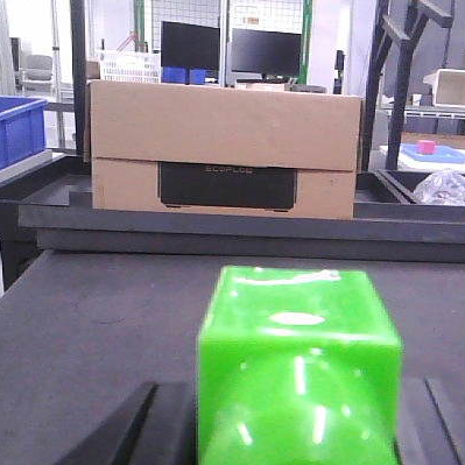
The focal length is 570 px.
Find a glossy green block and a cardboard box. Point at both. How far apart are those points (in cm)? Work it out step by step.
Glossy green block: pixel (300, 350), depth ≈ 9.0 cm
Cardboard box: pixel (175, 148), depth ≈ 96.8 cm
Offset in the image plane ≈ 26.3 cm
Depth offset = 96.8 - 9.0 = 87.8 cm
Total distance = sqrt(offset in the image plane^2 + depth offset^2) = sqrt(26.3^2 + 87.8^2) = 91.7 cm
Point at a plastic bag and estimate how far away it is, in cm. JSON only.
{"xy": [445, 187], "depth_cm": 178.7}
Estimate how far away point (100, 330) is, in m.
0.74
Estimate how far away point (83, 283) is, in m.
0.88
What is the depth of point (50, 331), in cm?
73.5
